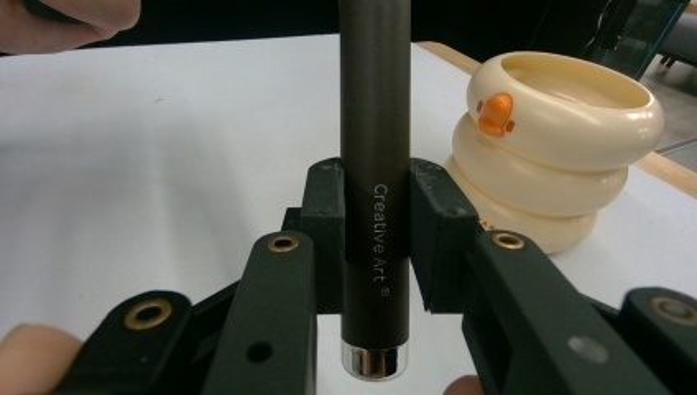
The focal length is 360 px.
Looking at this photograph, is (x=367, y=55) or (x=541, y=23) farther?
(x=541, y=23)

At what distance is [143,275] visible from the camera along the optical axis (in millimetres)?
191

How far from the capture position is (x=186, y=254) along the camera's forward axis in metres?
0.205

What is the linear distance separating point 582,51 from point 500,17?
385 mm

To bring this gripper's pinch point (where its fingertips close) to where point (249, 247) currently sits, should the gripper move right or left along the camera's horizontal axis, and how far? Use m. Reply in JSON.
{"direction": "left", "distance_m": 0.067}

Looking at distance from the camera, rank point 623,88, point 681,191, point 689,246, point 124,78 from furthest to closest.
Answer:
point 124,78, point 681,191, point 689,246, point 623,88

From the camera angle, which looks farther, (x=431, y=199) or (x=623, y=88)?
(x=623, y=88)

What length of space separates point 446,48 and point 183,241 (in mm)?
522

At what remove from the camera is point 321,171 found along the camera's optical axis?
0.287ft

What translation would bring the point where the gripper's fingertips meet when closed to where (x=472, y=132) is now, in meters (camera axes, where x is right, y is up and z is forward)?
(0.065, 0.047, 0.099)

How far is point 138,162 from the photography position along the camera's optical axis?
26.5 cm

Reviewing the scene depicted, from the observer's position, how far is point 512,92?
0.590 ft

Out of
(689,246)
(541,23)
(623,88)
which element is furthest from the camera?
(541,23)

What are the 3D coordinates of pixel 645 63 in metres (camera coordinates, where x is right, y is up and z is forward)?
(1.312, 0.594, 1.558)

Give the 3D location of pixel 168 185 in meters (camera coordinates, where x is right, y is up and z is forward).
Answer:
(-0.125, 0.009, 0.249)

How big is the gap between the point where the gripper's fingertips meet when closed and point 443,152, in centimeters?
21.9

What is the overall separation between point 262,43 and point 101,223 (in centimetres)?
34.9

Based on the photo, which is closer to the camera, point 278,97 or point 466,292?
point 466,292

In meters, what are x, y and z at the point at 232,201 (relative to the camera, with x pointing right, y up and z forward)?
(-0.078, -0.002, 0.242)

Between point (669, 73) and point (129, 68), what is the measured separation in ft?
12.557

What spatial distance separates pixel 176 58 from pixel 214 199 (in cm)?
26.8

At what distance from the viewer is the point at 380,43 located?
80 mm

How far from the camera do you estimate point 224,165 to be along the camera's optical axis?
27.1 cm

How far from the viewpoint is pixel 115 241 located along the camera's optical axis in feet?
0.679

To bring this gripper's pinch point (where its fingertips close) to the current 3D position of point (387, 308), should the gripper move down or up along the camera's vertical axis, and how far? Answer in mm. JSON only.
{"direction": "down", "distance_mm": 19}

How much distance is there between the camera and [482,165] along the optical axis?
0.204 metres

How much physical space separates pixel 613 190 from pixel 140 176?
0.985ft
